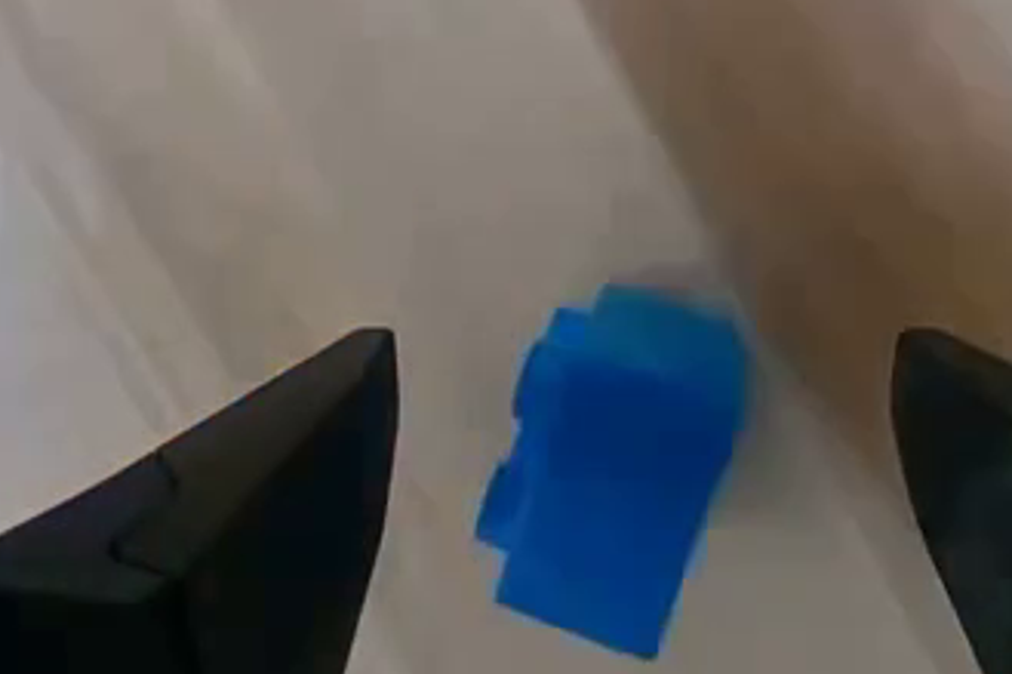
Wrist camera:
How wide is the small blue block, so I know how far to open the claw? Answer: ~2.4 centimetres.
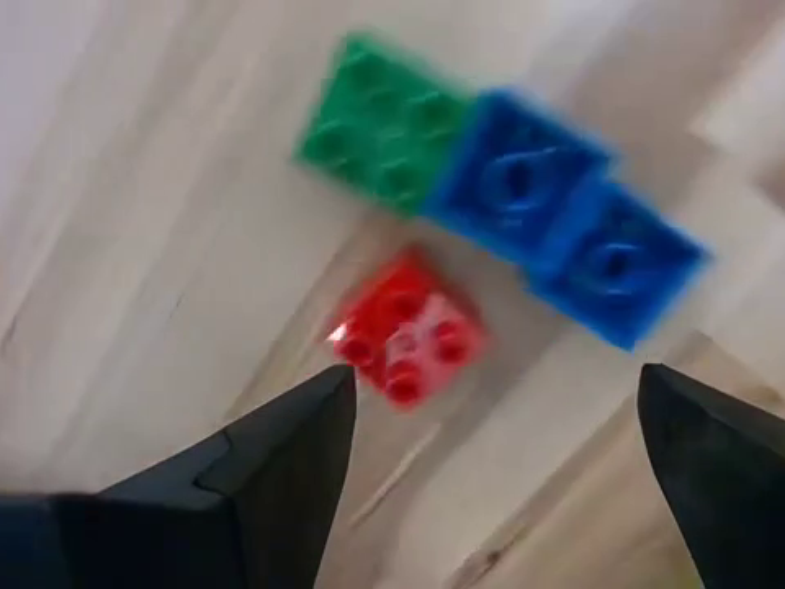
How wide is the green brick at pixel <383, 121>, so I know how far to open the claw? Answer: ~3.0 centimetres.
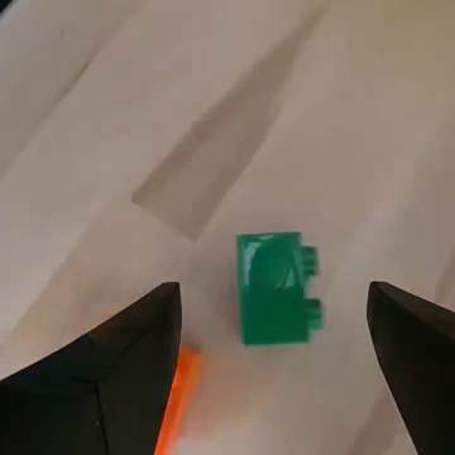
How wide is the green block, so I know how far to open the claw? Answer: ~2.1 centimetres.
